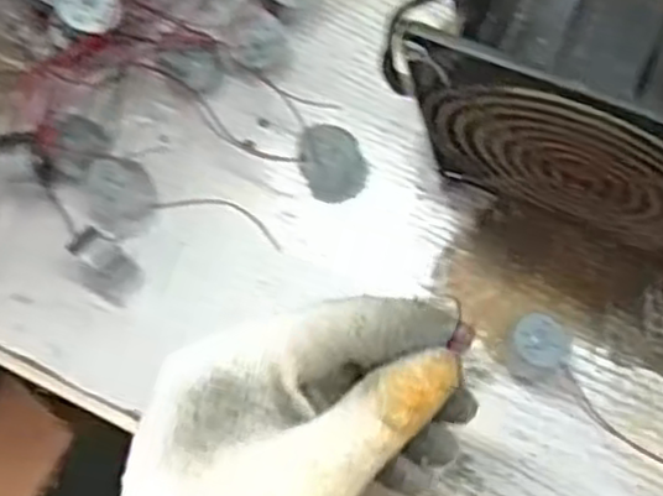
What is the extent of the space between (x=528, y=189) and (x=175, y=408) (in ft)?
0.500

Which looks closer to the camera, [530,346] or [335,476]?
[335,476]

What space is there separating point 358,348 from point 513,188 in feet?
0.335

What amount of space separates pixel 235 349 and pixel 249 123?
0.148 m

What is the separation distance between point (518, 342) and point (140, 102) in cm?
19.5

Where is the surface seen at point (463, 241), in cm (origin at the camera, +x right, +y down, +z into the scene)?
(5.5, -0.3, 35.7)

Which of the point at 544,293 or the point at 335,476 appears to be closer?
the point at 335,476

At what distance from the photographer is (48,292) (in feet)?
1.256

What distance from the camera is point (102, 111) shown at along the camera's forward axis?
15.59 inches

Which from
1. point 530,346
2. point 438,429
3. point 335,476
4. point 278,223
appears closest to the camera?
point 335,476

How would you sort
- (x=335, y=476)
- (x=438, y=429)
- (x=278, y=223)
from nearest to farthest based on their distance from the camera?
(x=335, y=476), (x=438, y=429), (x=278, y=223)

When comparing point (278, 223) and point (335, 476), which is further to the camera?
point (278, 223)

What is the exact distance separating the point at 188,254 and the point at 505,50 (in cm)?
17.5

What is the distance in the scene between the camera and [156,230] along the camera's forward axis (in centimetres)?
38.2

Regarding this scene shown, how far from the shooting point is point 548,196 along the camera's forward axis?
0.321 meters

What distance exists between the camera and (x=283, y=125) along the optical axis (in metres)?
0.391

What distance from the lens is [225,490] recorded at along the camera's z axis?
0.246 metres

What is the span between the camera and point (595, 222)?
0.320 metres

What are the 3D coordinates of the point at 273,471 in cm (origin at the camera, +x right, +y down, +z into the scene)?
(-1.6, 6.4, 24.8)

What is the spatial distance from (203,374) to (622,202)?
153mm

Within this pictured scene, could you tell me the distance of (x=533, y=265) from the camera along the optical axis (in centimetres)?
34.8

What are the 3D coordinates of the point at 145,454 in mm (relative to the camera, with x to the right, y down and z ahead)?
(-52, 60, 259)

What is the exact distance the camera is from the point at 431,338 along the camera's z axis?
268 mm
